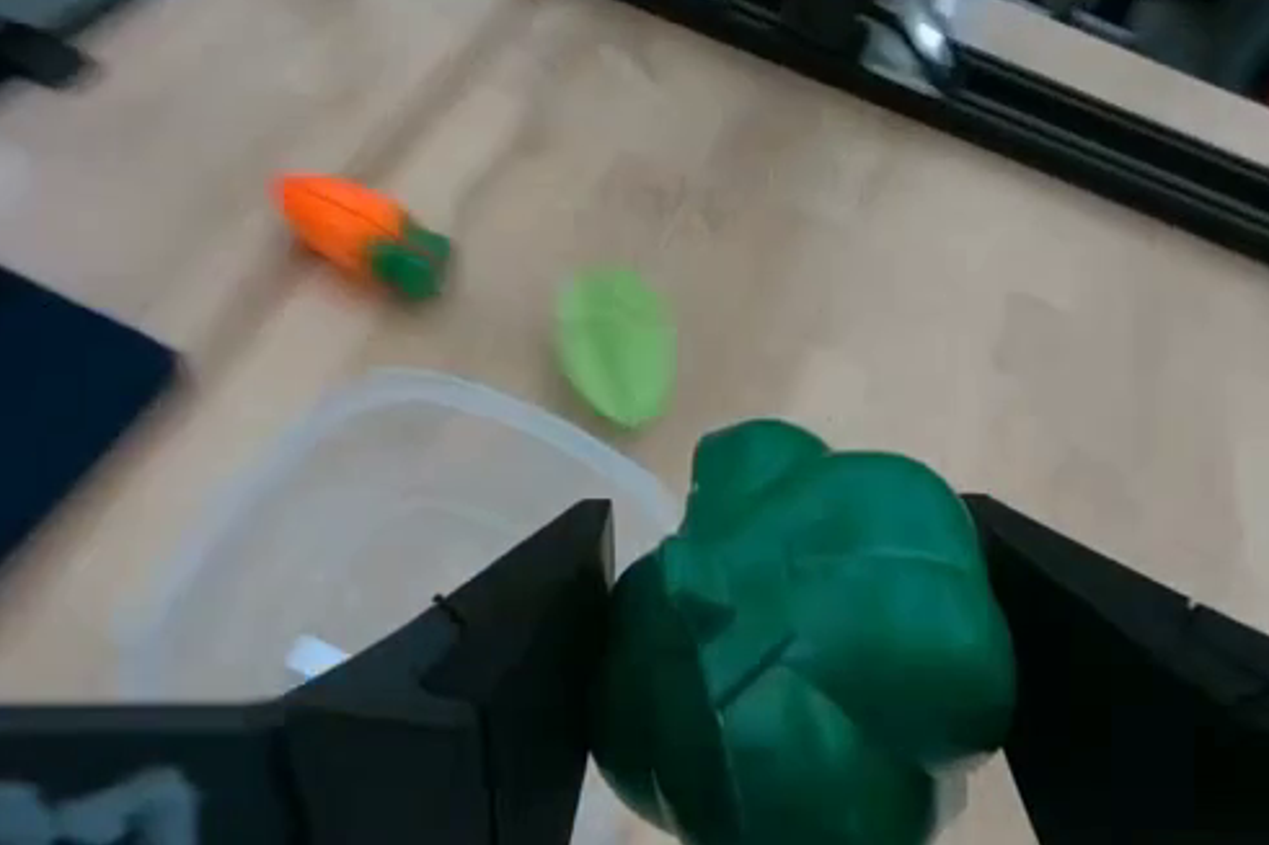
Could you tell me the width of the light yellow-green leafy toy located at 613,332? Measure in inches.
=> 2.1 inches.
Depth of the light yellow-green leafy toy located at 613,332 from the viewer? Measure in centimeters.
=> 38.8 centimeters.
